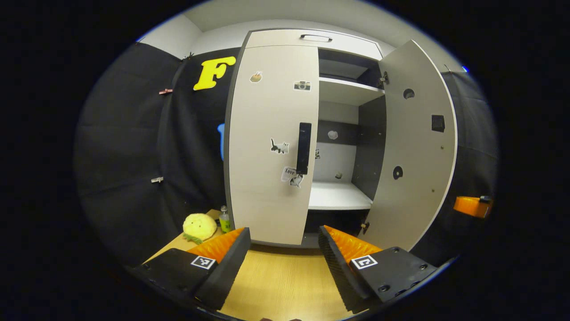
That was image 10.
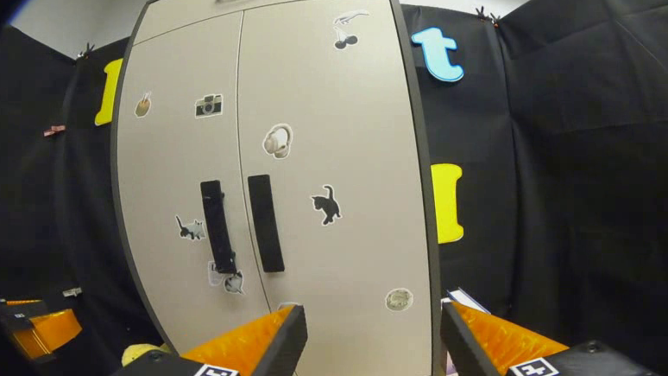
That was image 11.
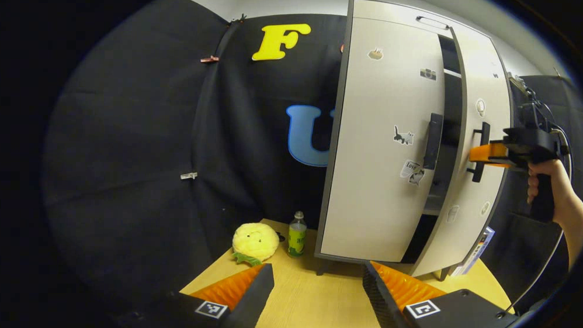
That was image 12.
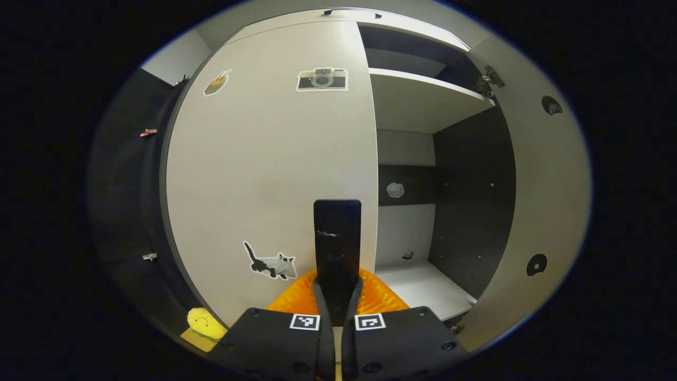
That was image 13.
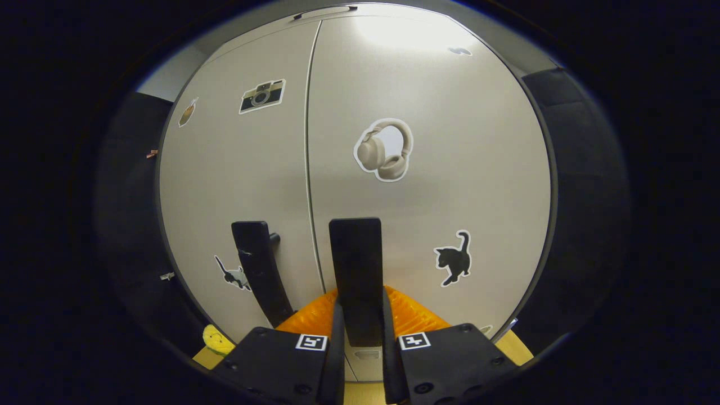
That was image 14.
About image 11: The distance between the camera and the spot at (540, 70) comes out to 27.2 inches.
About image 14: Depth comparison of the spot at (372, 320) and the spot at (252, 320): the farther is the spot at (252, 320).
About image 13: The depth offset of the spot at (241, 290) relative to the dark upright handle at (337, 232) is 1.4 inches.
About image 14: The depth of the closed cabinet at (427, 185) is 4.9 inches.
